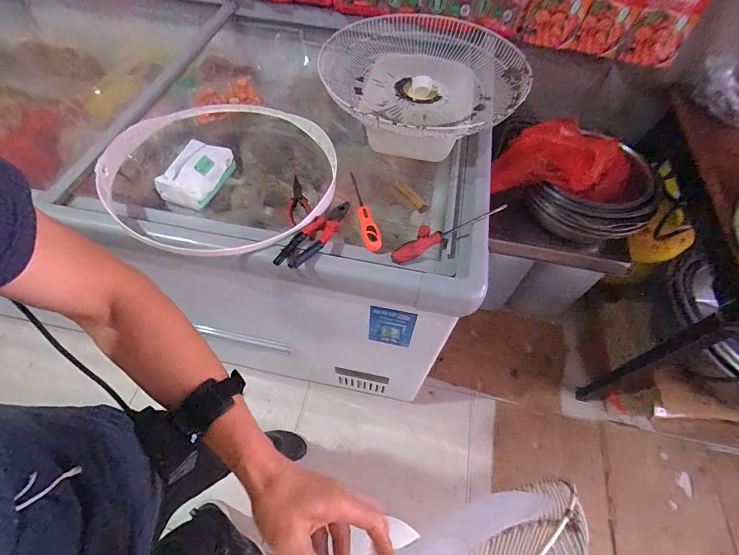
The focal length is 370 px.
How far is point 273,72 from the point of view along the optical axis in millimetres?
1246

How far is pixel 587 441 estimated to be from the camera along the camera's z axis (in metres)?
1.246

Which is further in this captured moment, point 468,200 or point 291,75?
point 291,75

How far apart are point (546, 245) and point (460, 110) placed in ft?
1.798

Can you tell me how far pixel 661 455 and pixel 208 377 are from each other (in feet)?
4.864

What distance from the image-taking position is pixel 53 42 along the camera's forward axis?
1.219 m

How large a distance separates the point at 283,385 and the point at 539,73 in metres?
1.365

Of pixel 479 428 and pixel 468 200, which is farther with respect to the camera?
pixel 479 428

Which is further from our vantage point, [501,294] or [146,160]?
[501,294]

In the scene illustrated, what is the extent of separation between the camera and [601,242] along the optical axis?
1079 millimetres

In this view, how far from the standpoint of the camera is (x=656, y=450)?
1.215 m

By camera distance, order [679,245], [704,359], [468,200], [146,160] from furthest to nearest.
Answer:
[679,245] → [704,359] → [146,160] → [468,200]

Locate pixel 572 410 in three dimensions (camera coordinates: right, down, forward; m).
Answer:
(0.714, 0.468, 1.289)

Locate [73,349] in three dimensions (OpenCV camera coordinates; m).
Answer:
(-0.461, 0.112, 0.570)

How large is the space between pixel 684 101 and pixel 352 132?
0.920 metres

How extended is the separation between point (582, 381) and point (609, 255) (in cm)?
48.5

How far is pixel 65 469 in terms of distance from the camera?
35.9 centimetres

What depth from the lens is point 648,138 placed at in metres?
1.146

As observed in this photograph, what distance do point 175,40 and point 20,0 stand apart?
50.7 centimetres

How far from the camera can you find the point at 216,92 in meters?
0.893

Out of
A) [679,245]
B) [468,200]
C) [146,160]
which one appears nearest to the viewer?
[468,200]

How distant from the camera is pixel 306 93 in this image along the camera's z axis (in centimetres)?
118.0

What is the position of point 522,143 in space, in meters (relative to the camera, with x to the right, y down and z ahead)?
(0.432, -0.379, 1.035)
